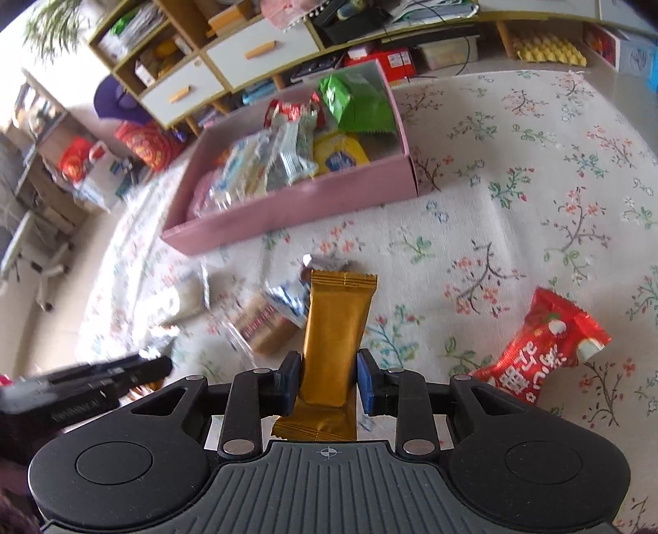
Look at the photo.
> the surface at x=453, y=411 or the surface at x=113, y=323 nearer to camera
Tell me briefly.
Pretty sure it's the surface at x=453, y=411.
> the surface at x=69, y=280 or the surface at x=311, y=31 nearer to camera
Tell me briefly.
Pretty sure it's the surface at x=311, y=31.
> the surface at x=130, y=269 or the surface at x=364, y=98 nearer to camera
Tell me briefly.
Pretty sure it's the surface at x=364, y=98.
> If I'm looking through this camera, how far away is the surface at x=470, y=132, in cm? No need to be exact. Tell me briefly.
Its depth is about 24 cm.
